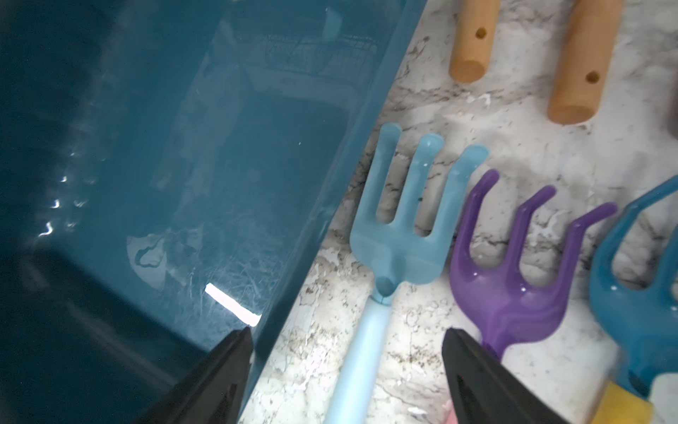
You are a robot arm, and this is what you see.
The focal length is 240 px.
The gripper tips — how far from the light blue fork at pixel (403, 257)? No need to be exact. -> 8 cm
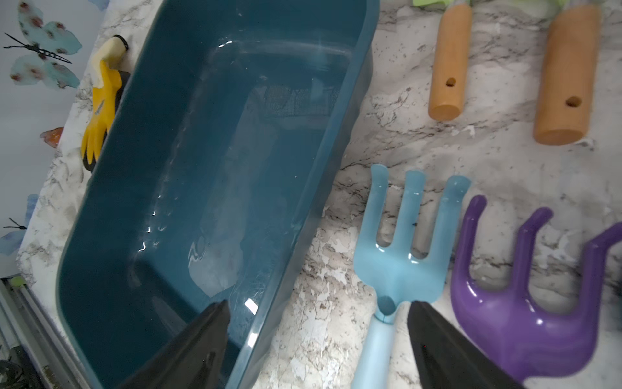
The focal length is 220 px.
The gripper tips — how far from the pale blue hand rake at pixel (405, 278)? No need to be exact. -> 9 cm
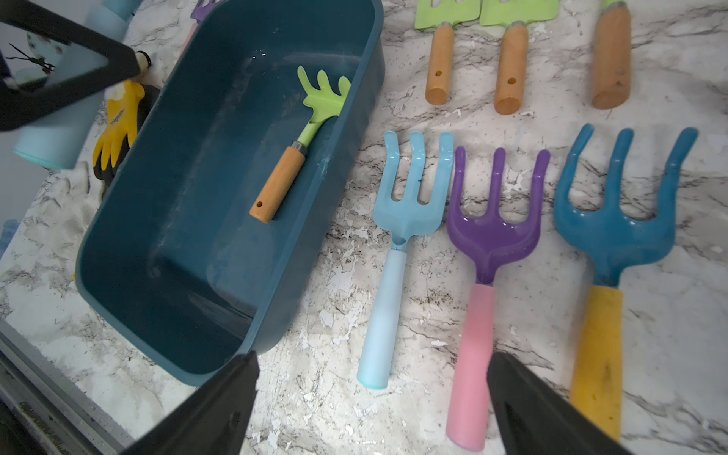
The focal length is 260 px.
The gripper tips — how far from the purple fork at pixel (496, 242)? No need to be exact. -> 16 cm
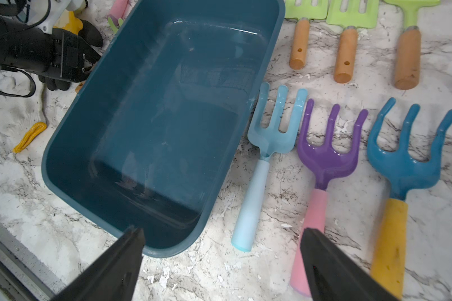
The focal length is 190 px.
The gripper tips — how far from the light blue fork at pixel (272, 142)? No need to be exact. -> 18 cm
